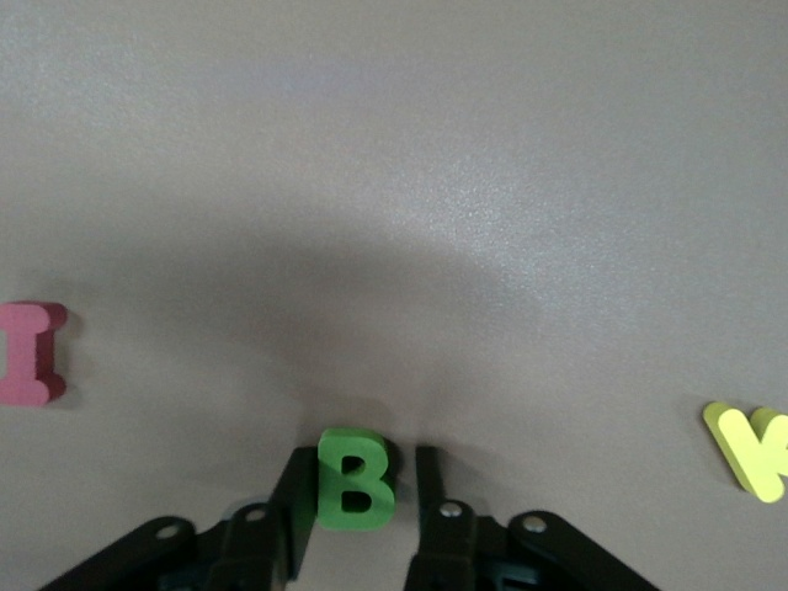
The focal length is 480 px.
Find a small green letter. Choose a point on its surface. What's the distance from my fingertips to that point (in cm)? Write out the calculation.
Where the fingertips would meet: at (365, 470), depth ≈ 16.4 cm
Small green letter: at (353, 499), depth ≈ 15.3 cm
Ahead = object depth - fingertip depth = 15.3 - 16.4 = -1.1 cm
Right of the fingertips ≈ -0.3 cm
Down from the fingertips ≈ 0.5 cm
Total distance = √(ahead² + right² + down²) = √((-1.1)² + (-0.3)² + 0.5²) = 1.2 cm
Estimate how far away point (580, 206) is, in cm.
14.8
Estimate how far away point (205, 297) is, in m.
0.150
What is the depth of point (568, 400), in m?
0.153
